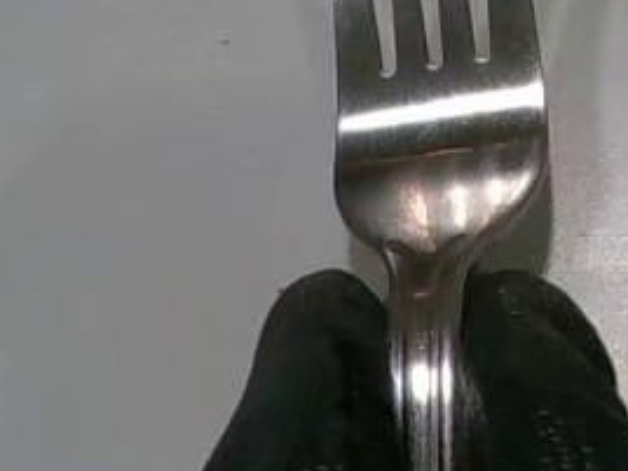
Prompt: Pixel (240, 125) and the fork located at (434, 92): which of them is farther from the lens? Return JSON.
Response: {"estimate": "pixel (240, 125)"}

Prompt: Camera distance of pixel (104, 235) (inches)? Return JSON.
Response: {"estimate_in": 5.3}

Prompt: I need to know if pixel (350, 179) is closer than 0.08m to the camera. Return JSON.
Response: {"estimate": false}

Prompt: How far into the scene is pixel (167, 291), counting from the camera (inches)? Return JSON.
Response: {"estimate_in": 5.0}

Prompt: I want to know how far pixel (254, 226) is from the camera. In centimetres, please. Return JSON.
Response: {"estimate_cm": 12.5}

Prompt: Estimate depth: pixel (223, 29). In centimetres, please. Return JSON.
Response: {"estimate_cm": 14.6}

